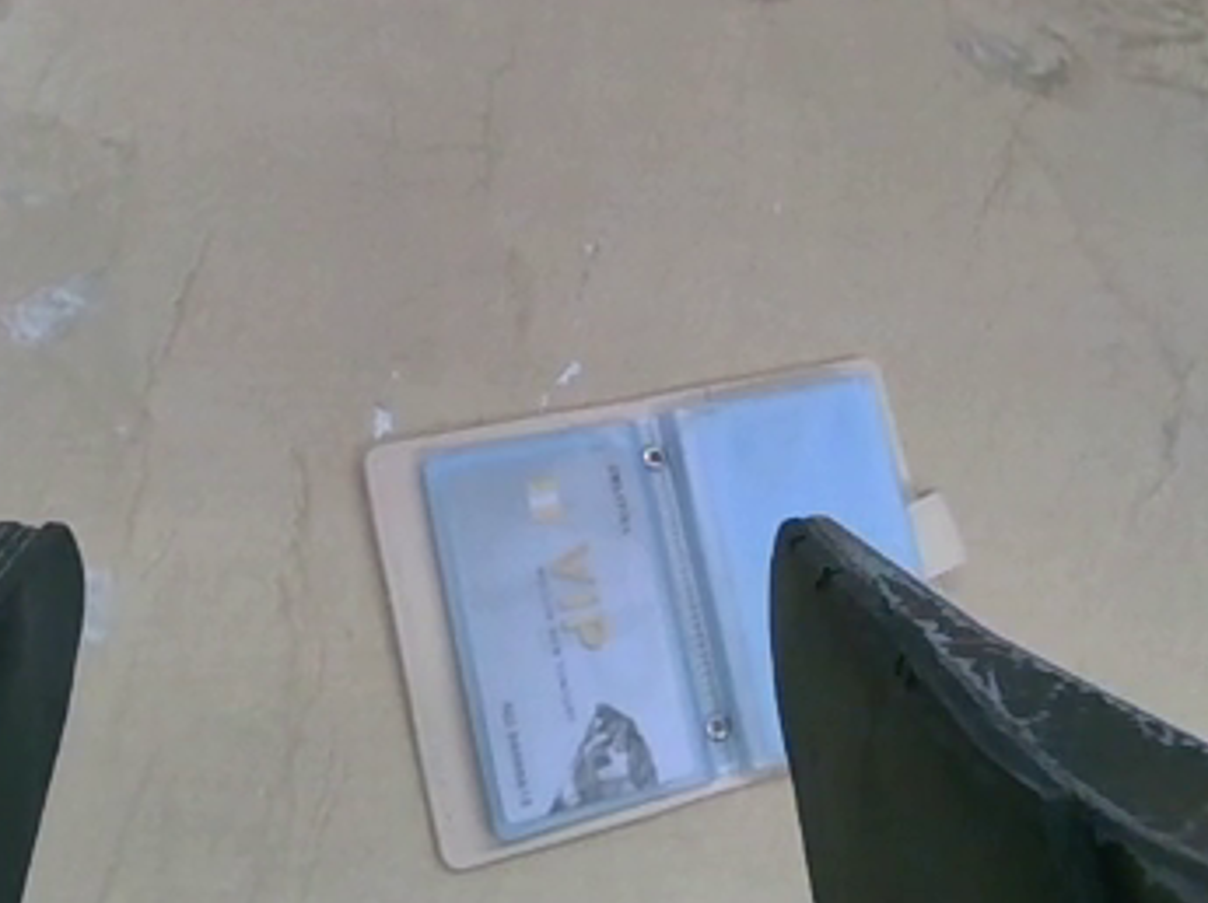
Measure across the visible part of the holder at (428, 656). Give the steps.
Physical span ≈ 10.3 cm
Edges: (622, 404), (700, 799)
Span in pixels = √((700 - 622)² + (799 - 404)²) = 403 px
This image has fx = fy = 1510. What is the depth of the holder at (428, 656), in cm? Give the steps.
Distance from the camera = focal length · physical span / span in pixels = 1510 · 10.3 / 403 = 38.6 cm
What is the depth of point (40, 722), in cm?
13.6
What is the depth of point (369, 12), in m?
0.410
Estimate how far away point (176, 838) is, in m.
0.340
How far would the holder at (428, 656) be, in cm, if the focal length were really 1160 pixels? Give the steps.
Distance from the camera = focal length · physical span / span in pixels = 1160 · 10.3 / 403 = 29.6 cm
